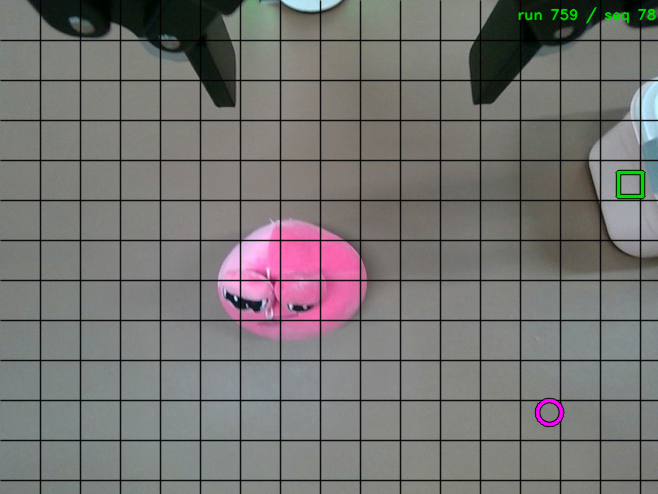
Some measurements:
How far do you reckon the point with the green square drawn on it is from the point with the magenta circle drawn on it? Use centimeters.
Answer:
32.5 centimetres
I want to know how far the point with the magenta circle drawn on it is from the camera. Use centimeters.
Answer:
54.4 centimetres
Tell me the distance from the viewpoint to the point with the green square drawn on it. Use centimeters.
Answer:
52.0 centimetres
